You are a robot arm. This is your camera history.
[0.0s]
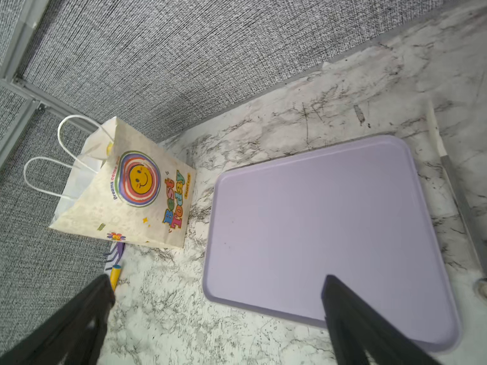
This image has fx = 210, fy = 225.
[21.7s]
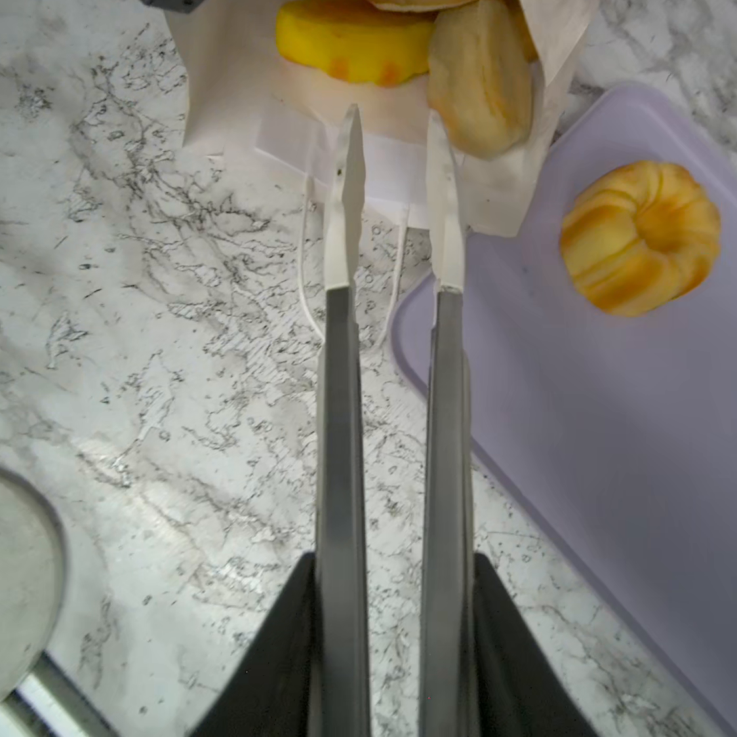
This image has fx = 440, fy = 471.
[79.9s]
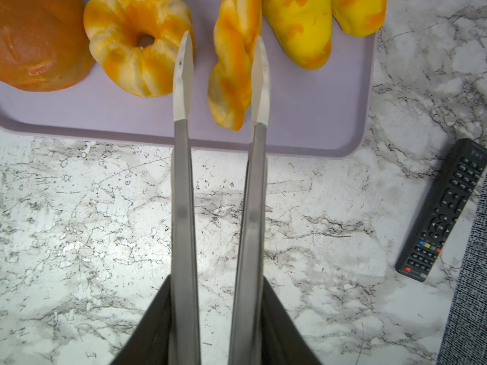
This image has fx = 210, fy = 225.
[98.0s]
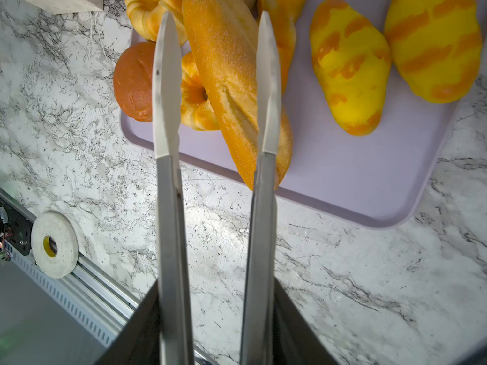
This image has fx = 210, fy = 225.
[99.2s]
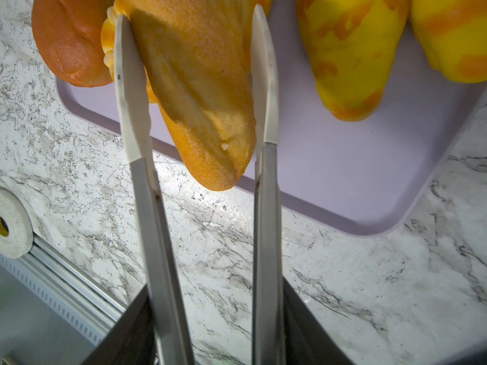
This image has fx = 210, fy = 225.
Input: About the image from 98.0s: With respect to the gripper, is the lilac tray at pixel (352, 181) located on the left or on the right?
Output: Right.
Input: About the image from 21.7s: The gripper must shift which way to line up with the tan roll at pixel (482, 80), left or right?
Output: Right.
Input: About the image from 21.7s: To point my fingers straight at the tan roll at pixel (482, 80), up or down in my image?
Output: Up.
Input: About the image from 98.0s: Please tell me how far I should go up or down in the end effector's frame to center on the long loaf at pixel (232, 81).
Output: 2.6 inches up.
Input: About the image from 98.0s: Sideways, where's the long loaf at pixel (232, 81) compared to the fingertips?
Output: 0.5 inches to the right.
